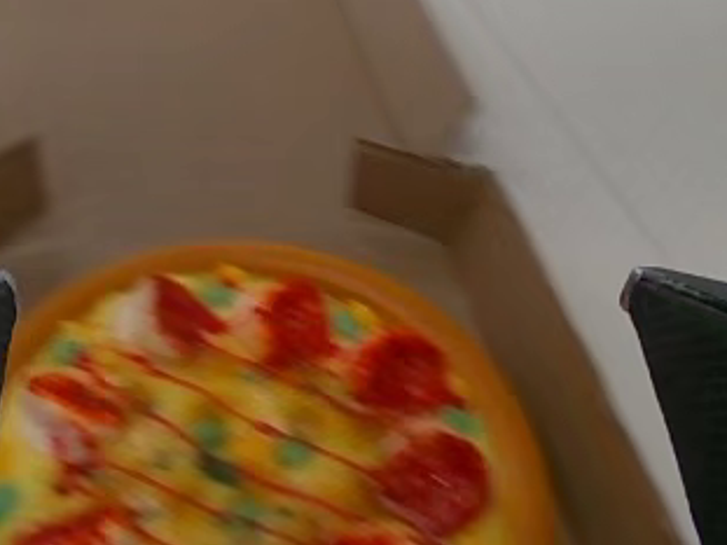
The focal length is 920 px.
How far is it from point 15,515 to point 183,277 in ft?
0.30

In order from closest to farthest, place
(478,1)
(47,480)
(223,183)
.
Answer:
(47,480)
(223,183)
(478,1)

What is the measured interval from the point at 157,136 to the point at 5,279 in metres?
0.28

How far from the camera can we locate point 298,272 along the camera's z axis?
292 millimetres

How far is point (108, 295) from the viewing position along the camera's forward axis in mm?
280

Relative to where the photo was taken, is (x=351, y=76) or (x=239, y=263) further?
(x=351, y=76)

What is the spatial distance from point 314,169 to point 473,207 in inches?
2.95

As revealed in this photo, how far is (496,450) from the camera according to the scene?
0.26 meters

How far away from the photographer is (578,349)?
0.27m

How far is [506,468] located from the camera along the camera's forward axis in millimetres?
258

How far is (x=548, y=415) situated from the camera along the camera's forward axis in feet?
0.94

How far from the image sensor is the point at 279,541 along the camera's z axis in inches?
9.23

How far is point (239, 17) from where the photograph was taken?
441 mm

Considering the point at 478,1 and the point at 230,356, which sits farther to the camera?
the point at 478,1

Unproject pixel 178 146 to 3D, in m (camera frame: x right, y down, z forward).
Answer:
(-0.076, -0.052, 0.370)

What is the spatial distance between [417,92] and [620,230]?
0.335ft

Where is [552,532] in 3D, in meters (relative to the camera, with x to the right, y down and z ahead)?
(0.049, 0.068, 0.254)

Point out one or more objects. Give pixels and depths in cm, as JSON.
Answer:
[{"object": "pizza", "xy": [255, 501], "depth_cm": 24.1}]
